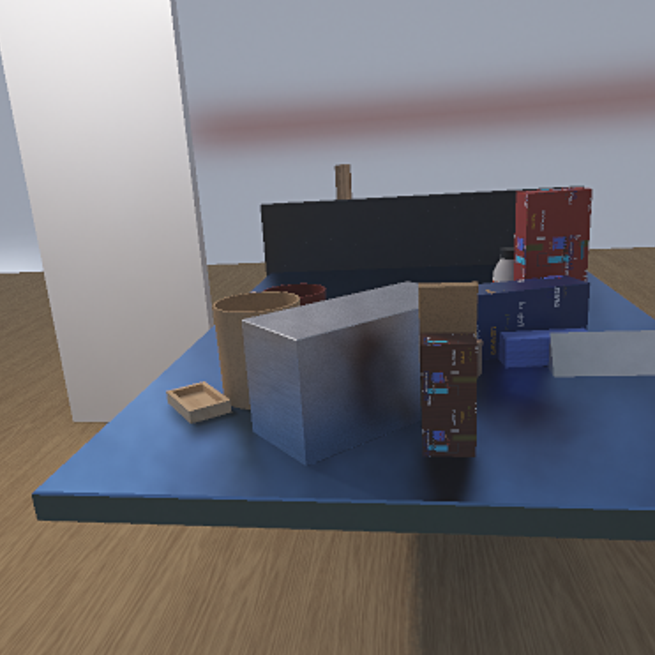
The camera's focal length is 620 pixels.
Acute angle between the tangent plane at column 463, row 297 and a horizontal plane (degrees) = 77
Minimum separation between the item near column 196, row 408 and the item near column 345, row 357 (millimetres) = 62
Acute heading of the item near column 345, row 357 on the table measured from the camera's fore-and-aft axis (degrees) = 55
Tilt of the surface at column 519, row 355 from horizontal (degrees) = 90
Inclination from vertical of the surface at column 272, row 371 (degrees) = 0
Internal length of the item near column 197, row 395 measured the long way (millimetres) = 64
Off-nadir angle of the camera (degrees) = 74
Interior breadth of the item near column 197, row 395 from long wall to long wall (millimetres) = 37
